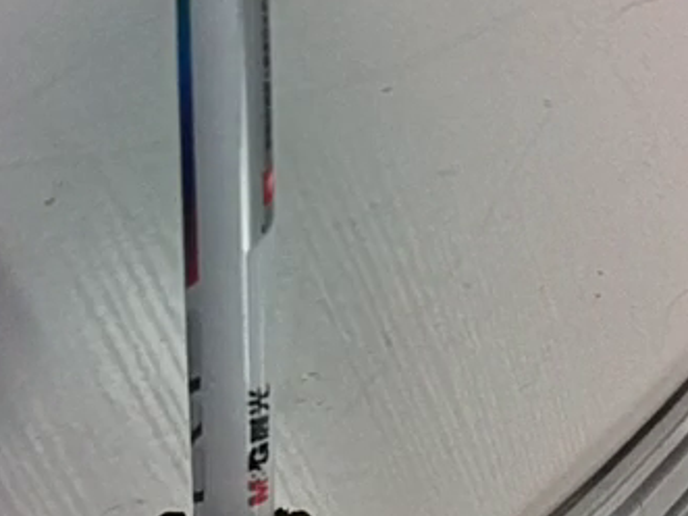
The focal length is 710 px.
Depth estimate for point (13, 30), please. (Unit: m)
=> Approximately 0.159 meters.
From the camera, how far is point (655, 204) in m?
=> Roughly 0.287 meters.
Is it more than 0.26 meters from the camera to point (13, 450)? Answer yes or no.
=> No.
